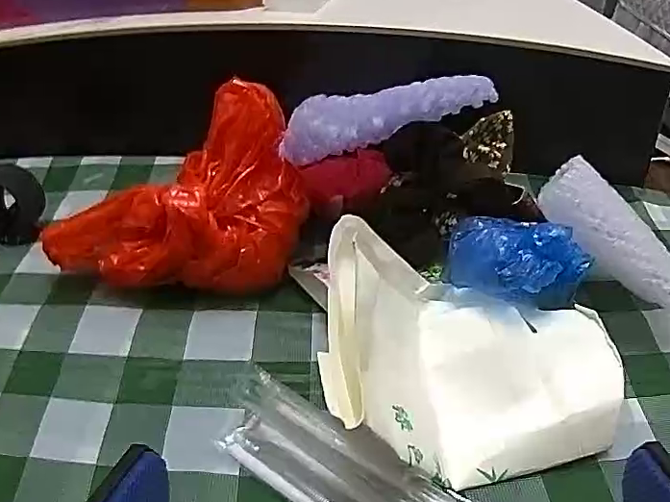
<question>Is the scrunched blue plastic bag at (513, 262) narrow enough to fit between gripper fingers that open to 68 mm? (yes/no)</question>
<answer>Yes.</answer>
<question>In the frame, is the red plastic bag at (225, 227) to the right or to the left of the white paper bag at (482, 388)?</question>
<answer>Left.</answer>
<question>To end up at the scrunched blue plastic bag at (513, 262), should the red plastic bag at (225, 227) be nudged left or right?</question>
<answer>Right.</answer>
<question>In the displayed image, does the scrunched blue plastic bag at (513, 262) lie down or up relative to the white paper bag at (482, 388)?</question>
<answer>Up.</answer>
